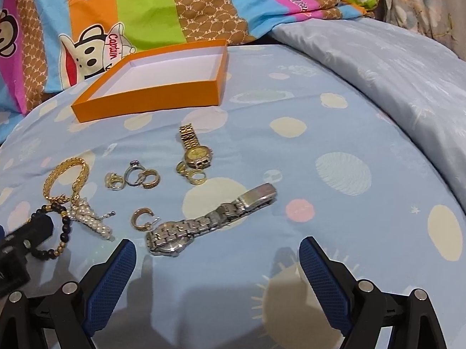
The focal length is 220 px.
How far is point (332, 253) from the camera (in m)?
0.120
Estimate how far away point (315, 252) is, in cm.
9.2
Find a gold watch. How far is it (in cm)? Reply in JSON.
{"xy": [194, 150], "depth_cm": 18.8}
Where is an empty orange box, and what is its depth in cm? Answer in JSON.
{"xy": [153, 100], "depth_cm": 23.9}
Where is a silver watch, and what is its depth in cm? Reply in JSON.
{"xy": [210, 221], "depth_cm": 14.2}
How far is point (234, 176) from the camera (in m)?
0.169
